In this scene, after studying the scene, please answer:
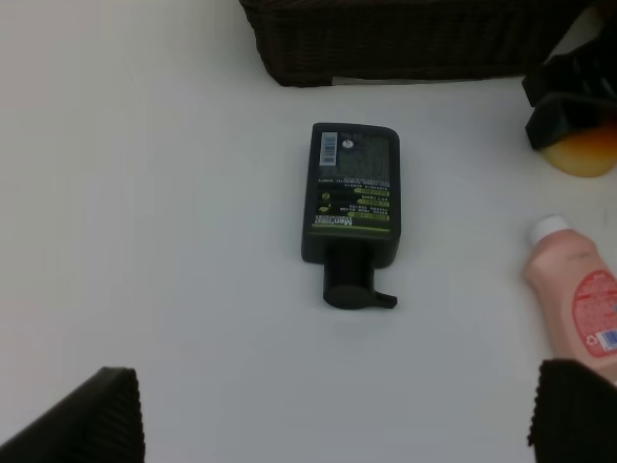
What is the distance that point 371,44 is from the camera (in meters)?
0.490

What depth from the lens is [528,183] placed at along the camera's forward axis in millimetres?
480

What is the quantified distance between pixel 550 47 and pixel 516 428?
30.9cm

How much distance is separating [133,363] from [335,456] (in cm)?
13.1

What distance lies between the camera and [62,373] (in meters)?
0.379

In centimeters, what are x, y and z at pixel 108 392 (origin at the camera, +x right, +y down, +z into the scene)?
(-3.3, 2.7, 10.8)

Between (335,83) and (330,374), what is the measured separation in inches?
10.04

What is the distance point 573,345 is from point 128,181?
0.315 metres

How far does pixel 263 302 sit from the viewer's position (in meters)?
0.411

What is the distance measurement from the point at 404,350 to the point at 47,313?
222 millimetres

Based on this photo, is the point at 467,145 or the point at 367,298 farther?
the point at 467,145

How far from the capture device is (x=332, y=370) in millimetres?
387

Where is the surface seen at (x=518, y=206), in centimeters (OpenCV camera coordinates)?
(15.5, -1.9, 46.7)

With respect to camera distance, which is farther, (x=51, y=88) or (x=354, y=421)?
(x=51, y=88)

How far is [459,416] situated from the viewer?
0.375 metres

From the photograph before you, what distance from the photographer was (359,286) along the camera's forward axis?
385 millimetres

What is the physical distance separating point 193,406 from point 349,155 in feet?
0.634

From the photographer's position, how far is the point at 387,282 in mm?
424

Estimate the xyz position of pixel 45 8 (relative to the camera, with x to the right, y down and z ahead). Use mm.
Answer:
(-229, -194, 563)

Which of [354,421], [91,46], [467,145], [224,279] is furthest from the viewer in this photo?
[91,46]

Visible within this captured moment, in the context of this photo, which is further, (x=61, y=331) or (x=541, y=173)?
(x=541, y=173)

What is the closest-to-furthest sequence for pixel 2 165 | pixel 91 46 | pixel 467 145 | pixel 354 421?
pixel 354 421 → pixel 2 165 → pixel 467 145 → pixel 91 46

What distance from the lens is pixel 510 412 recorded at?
1.240 ft
